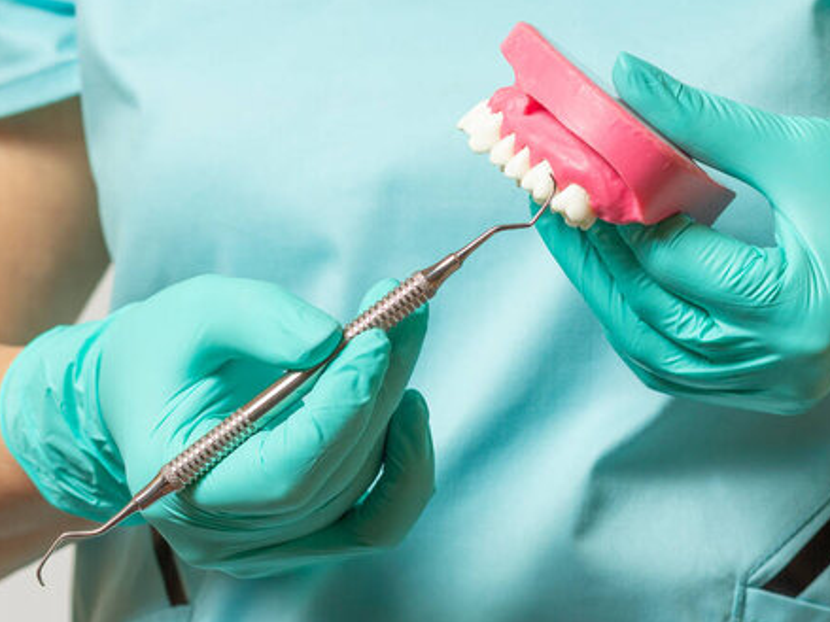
Question: Okay, and how long is the dental jaw model, in cm? Number only.
Answer: 6.4

Question: What's the biggest dimension of the metal dental probe, in cm? Number only.
Answer: 16.5

